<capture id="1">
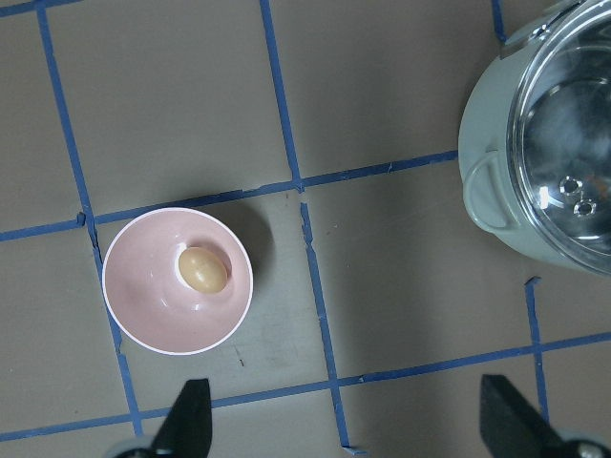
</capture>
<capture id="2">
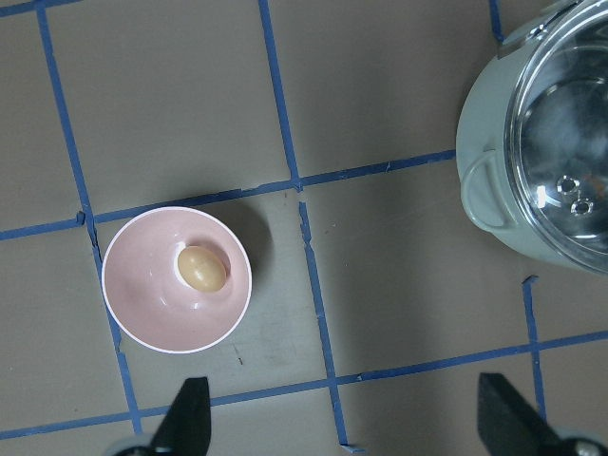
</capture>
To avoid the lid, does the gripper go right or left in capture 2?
Left

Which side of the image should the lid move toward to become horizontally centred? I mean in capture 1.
Left

